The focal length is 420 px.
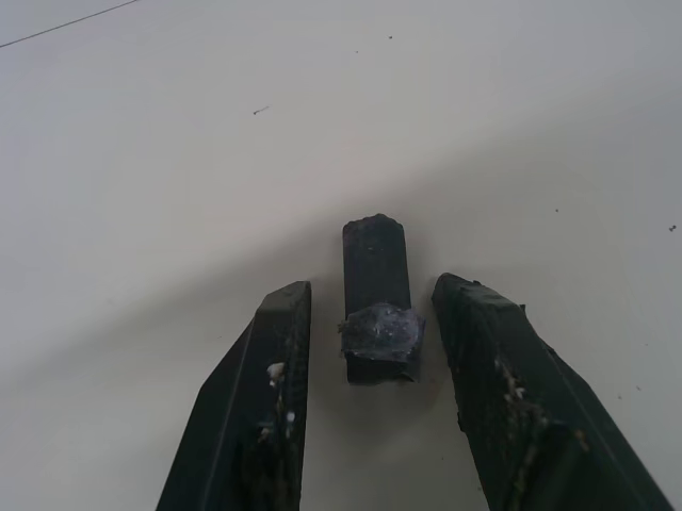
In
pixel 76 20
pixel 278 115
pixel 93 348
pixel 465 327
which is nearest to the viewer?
pixel 465 327

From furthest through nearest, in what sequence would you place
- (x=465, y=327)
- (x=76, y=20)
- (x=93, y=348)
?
(x=76, y=20) → (x=93, y=348) → (x=465, y=327)

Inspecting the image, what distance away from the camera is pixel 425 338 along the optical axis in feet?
0.34

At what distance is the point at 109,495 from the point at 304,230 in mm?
79

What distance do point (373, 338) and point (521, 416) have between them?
0.03m

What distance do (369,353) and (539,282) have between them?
2.02 inches

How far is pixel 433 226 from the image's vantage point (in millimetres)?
115

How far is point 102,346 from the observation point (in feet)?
0.37

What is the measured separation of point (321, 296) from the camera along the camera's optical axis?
111mm

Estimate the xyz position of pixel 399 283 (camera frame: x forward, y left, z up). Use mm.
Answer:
(94, -14, -5)

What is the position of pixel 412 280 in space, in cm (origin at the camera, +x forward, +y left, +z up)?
(11.0, -2.0, -0.6)

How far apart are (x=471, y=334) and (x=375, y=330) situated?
0.02 meters

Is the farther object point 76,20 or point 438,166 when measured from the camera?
point 76,20

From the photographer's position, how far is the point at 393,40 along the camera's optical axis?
142mm

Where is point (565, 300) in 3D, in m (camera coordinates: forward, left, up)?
(0.103, -0.056, -0.010)

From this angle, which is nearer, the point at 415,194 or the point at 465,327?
the point at 465,327

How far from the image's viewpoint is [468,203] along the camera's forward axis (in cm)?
11.7

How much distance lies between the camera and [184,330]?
0.364 feet

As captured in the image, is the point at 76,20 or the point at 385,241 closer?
the point at 385,241

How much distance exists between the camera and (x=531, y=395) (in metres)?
0.06

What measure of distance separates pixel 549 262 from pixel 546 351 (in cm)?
4.5

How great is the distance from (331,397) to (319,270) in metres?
0.03

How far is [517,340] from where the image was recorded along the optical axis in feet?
0.24
